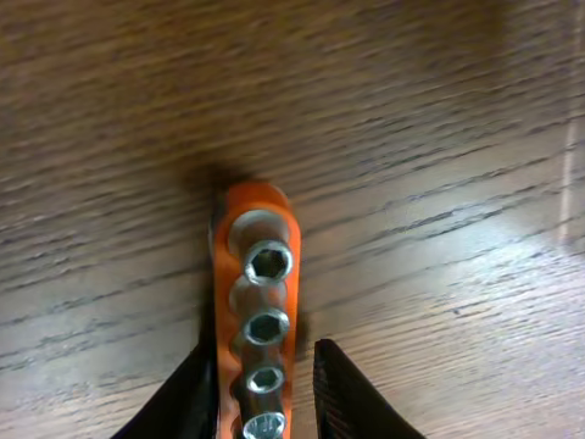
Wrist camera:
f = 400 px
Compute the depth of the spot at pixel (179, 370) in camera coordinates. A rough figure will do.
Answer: Estimated at 0.07 m.
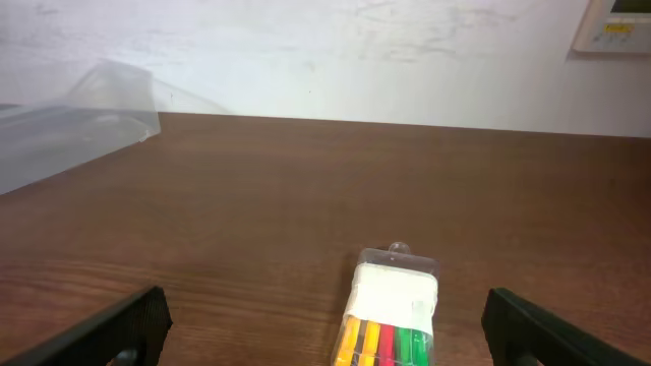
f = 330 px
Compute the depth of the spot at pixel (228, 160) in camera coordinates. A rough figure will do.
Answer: Estimated at 0.49 m.
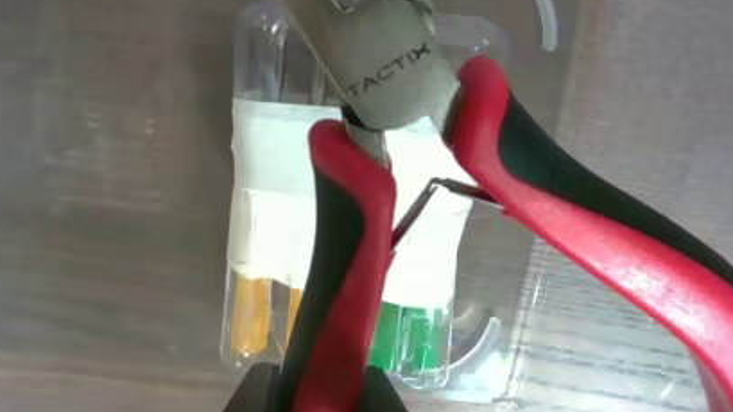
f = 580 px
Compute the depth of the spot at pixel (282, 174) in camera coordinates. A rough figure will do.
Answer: Estimated at 0.15 m.
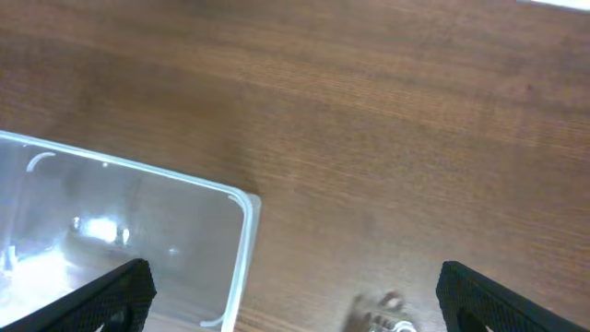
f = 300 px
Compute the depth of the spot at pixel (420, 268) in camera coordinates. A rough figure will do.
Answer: Estimated at 0.31 m.
